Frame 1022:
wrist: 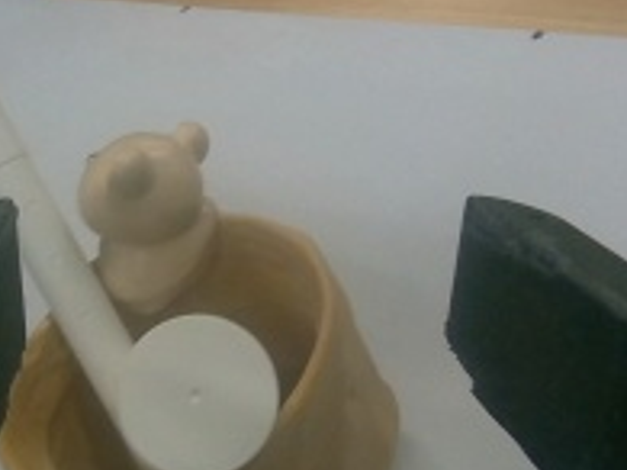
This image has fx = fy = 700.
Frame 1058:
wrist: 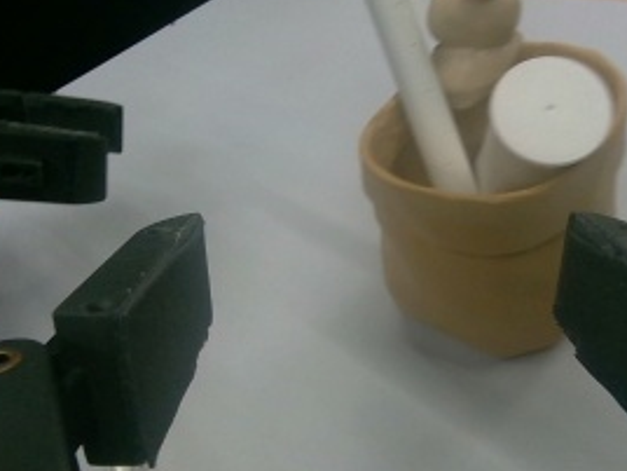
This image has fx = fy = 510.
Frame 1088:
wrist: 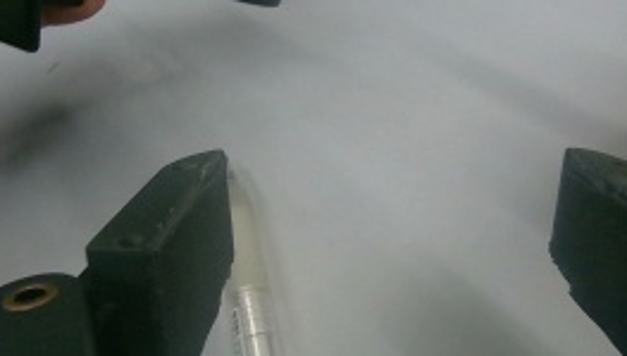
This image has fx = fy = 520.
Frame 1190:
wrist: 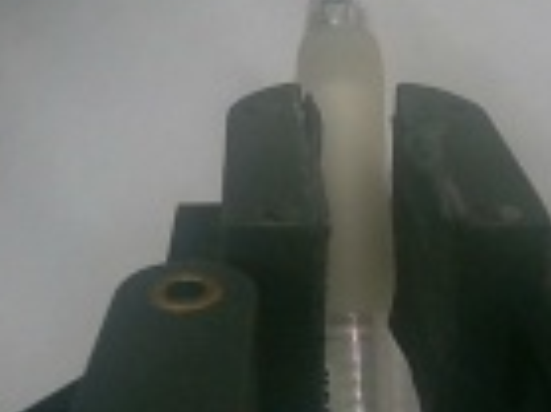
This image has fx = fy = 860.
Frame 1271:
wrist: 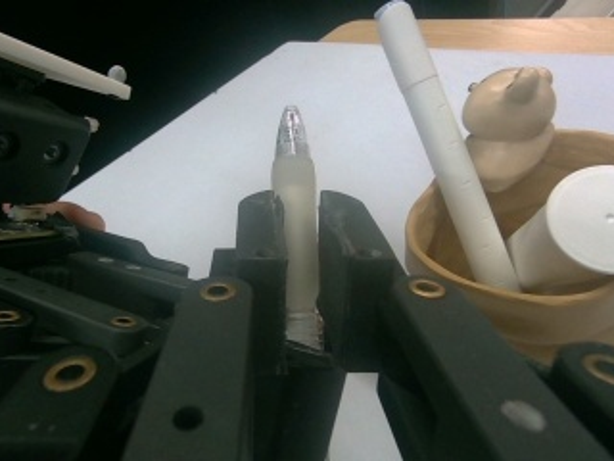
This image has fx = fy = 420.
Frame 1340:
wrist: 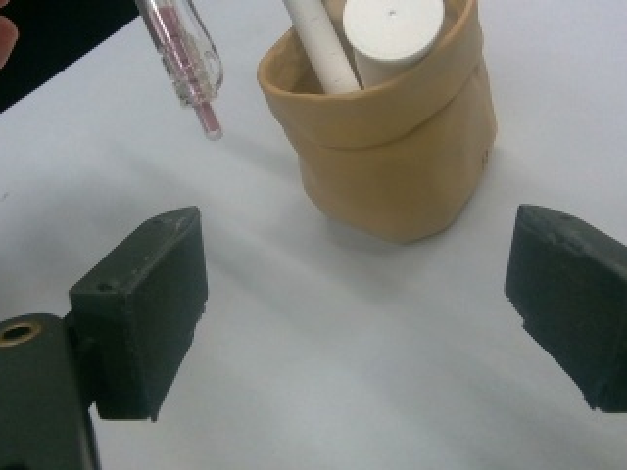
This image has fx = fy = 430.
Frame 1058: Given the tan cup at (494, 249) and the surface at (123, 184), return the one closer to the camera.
The tan cup at (494, 249)

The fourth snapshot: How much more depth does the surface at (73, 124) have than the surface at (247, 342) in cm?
9.3 cm

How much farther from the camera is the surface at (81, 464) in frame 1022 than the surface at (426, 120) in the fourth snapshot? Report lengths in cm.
5.3 cm

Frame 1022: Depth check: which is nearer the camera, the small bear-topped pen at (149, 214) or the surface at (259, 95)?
The small bear-topped pen at (149, 214)

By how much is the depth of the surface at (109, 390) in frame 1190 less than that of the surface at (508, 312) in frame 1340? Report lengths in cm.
8.4 cm

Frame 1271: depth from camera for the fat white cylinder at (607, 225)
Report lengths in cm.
10.4 cm

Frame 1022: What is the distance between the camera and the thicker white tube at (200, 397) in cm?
11.2 cm

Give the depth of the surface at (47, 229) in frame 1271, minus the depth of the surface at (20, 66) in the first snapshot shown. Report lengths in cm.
-27.8 cm

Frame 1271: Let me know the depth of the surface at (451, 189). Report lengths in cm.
14.2 cm

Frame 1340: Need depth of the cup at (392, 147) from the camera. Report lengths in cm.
13.2 cm

